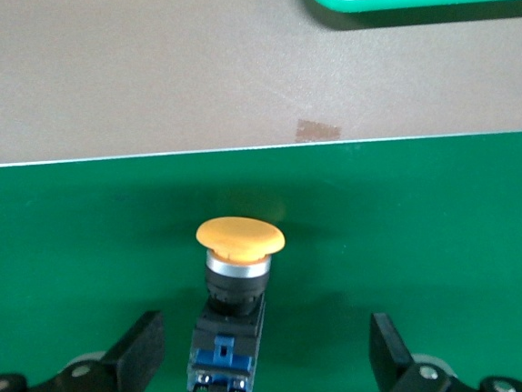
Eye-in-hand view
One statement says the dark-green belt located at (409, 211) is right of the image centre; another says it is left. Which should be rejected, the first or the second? the second
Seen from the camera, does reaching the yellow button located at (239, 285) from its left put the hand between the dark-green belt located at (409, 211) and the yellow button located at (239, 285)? no
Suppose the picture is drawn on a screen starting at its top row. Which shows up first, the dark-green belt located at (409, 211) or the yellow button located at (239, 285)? the dark-green belt
